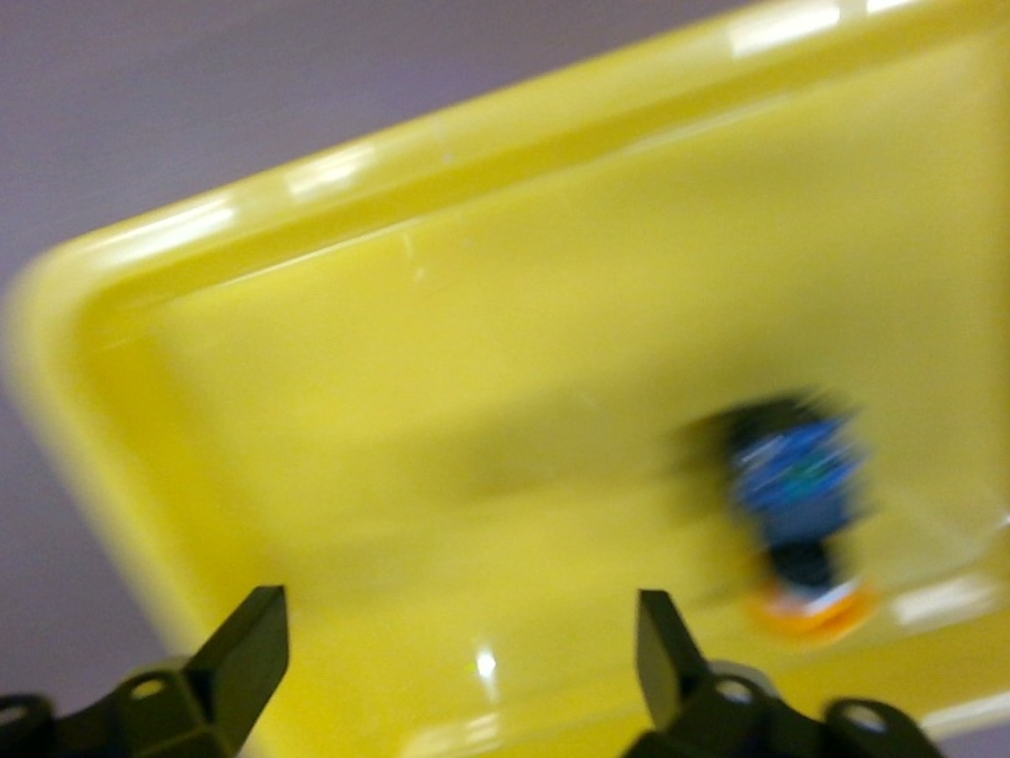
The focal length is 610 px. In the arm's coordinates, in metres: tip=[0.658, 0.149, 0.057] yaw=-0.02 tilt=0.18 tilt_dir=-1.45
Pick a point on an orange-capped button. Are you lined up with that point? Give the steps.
Orange-capped button: at (797, 506)
Where the gripper would land: (472, 502)
Offset right in the picture: about 0.104 m
Offset up in the picture: about 0.010 m
Picture right, in the arm's axes = (cos(yaw), sin(yaw)) = (cos(-0.02), sin(-0.02)) = (1.000, -0.020)
Picture up, in the arm's axes = (-sin(yaw), cos(yaw)) = (0.020, 1.000)
Move = offset right * picture right + offset up * picture up = 0.104 * (1.000, -0.020) + 0.010 * (0.020, 1.000) = (0.104, 0.008) m
Goal = tip + move = (0.658, 0.149) + (0.104, 0.008) = (0.762, 0.157) m
Length of the move = sqrt(0.104^2 + 0.008^2) = 0.104 m
Lined up (within 0.02 m)? 0.104 >= 0.02, so no
